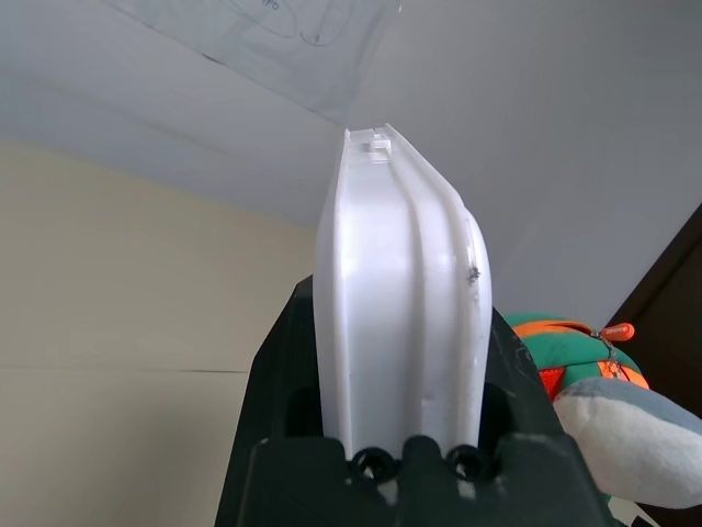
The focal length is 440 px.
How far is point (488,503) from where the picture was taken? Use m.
roughly 0.06 m

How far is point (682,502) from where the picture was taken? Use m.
roughly 0.25 m

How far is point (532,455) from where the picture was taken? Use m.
roughly 0.06 m

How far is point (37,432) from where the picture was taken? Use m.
roughly 0.31 m

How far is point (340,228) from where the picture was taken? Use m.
roughly 0.07 m

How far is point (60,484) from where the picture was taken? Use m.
roughly 0.29 m

